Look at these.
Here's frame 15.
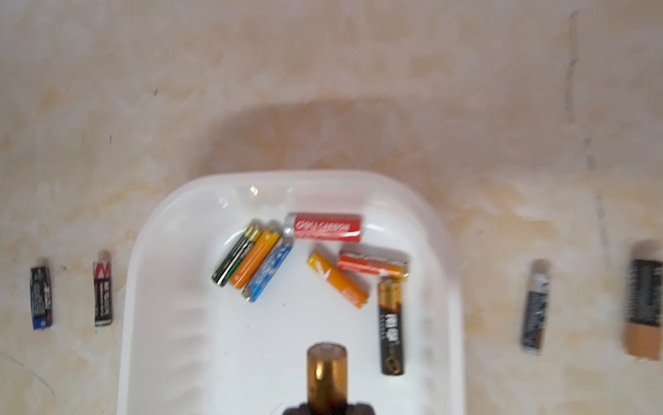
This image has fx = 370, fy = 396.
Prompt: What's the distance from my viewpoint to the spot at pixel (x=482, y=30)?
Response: Estimated at 24.9 cm.

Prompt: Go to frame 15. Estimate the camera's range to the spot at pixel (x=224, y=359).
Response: Roughly 23.9 cm from the viewpoint.

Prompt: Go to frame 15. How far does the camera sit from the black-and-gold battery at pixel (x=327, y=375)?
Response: It's roughly 8.6 cm from the lens.

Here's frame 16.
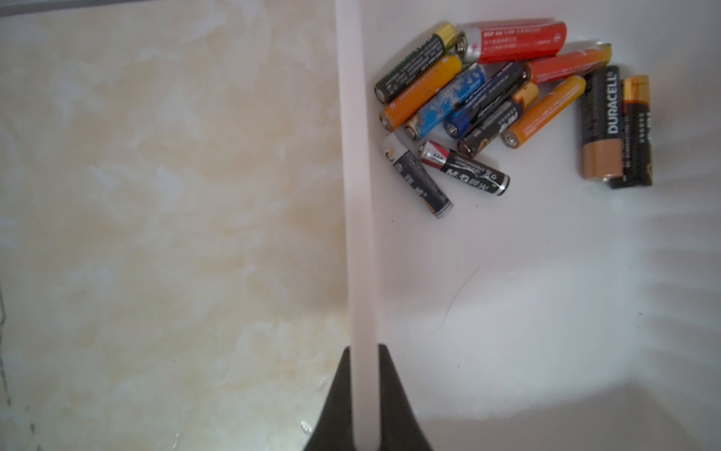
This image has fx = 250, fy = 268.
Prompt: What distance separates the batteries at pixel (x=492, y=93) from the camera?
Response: Roughly 12.2 cm.

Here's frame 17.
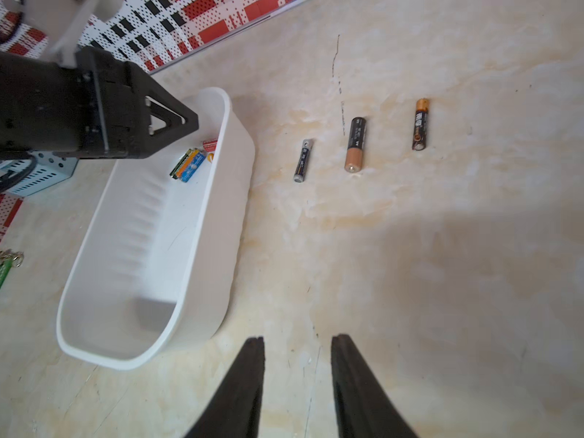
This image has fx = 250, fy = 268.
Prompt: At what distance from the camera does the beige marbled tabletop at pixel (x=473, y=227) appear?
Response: 16.8 cm.

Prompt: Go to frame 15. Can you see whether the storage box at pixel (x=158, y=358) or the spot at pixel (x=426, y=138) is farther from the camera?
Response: The spot at pixel (x=426, y=138), by depth.

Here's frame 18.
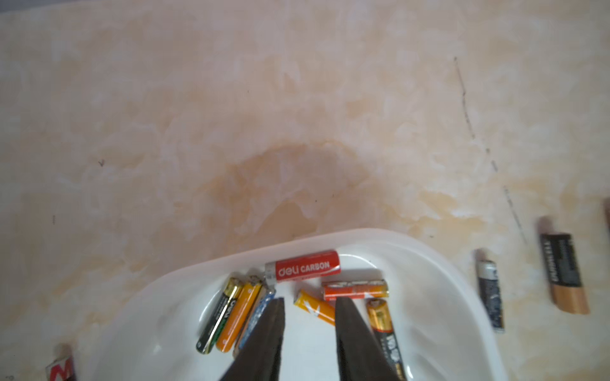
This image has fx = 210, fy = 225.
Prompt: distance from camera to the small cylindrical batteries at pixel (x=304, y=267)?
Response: It's 13.8 cm away.

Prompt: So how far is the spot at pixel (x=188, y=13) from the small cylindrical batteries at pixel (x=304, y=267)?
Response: That's roughly 21.4 cm.

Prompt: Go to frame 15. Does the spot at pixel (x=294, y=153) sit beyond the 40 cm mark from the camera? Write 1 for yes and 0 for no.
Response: 0

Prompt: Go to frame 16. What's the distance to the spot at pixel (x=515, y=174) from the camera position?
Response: Somewhere near 12.9 cm.

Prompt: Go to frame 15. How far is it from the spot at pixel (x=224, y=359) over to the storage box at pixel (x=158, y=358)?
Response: Around 4.8 cm.

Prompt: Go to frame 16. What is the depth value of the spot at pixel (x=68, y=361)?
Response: That's 11.6 cm.

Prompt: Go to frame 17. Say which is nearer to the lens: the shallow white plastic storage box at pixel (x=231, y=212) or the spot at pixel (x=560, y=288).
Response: Looks like the spot at pixel (x=560, y=288).

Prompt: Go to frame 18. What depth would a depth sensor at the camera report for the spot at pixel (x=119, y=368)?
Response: The camera is 8.9 cm from the spot at pixel (x=119, y=368).

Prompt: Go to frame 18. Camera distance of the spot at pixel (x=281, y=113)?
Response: Estimated at 16.9 cm.

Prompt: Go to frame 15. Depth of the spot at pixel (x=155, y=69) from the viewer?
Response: Maybe 28.7 cm.

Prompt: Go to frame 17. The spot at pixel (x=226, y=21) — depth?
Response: Close to 47.6 cm.

